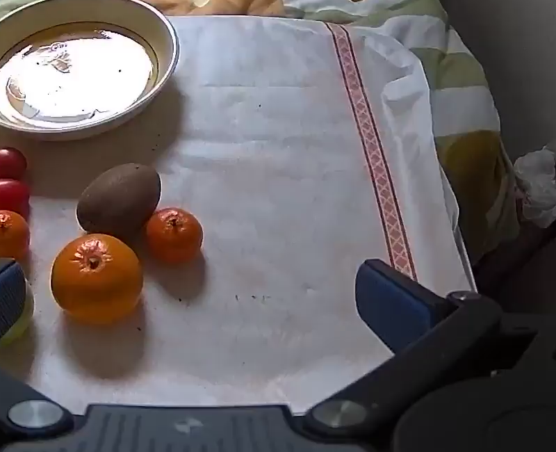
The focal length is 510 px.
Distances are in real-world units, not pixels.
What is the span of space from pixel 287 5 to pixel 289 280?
2.016ft

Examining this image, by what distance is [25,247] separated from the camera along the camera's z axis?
0.332 metres

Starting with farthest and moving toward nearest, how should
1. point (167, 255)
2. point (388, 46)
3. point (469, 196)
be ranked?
point (469, 196), point (388, 46), point (167, 255)

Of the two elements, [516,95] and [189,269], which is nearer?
[189,269]

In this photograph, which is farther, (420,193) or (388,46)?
(388,46)

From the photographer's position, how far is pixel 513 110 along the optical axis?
3.297ft

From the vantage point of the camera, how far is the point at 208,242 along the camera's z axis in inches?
14.64

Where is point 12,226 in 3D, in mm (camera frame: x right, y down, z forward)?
(-179, 5, 323)

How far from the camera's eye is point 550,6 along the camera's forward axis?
82.8 centimetres

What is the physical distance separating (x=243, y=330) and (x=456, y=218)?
6.42 inches

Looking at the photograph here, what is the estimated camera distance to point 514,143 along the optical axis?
3.316ft

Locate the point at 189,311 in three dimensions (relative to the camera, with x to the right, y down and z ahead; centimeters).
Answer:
(-5.8, 5.8, 34.2)

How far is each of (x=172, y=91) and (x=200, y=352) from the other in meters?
0.242

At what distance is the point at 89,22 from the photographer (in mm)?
477

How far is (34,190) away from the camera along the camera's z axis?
37.3 cm

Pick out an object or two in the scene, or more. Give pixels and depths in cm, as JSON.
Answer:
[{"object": "tomatoes", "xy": [5, 164], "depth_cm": 35.6}, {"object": "little mandarin", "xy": [3, 233], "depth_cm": 31.8}, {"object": "brown kiwi", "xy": [118, 199], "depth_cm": 34.0}, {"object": "big orange", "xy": [97, 277], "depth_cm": 29.9}]

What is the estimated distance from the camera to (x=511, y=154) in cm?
102.2

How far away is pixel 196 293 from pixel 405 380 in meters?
0.290
